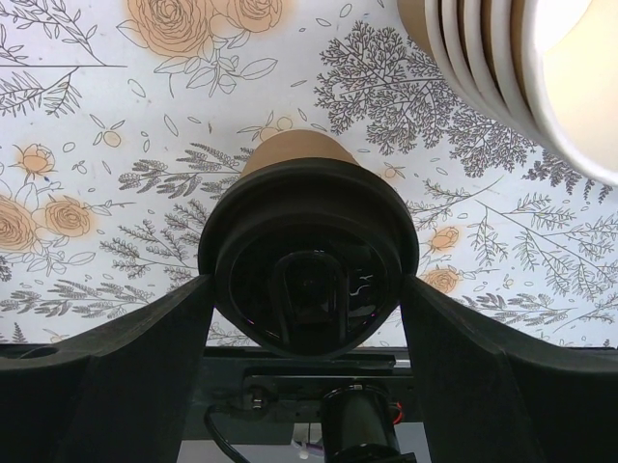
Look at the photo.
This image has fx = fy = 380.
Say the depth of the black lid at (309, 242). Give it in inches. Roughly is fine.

5

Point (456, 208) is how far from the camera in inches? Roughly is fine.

10

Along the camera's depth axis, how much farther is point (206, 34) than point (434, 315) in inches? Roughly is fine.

3

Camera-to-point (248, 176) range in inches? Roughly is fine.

5

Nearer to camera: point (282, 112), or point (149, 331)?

point (149, 331)

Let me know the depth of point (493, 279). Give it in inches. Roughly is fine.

11

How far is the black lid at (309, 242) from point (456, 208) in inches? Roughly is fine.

6

